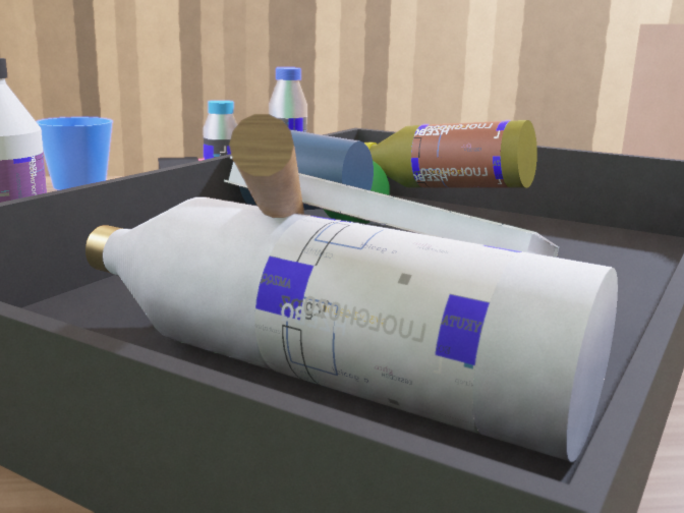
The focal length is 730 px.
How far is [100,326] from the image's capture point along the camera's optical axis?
0.46 m

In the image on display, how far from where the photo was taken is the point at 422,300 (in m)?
0.33

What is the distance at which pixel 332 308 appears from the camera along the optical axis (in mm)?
345

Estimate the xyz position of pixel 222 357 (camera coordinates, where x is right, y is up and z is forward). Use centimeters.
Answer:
(-7.0, -5.9, 42.5)

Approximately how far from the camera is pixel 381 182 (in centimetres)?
68.9

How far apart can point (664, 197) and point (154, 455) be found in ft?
1.96

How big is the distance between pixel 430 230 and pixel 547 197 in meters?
0.42

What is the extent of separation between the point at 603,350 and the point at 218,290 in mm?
190

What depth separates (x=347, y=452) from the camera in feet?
0.71

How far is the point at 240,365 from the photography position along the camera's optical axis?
41.6cm

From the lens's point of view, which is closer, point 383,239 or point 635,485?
point 635,485

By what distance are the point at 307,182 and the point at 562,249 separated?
1.078 ft

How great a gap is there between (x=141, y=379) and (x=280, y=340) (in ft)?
0.37

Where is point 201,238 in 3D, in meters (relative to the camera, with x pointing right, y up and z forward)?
(-0.076, 0.010, 0.391)

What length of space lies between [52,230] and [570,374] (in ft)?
1.19

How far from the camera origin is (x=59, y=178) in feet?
2.75

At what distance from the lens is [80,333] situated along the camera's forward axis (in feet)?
0.91

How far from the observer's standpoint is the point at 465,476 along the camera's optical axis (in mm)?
199

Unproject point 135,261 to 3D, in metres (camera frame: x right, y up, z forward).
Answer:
(-0.118, -0.003, 0.414)
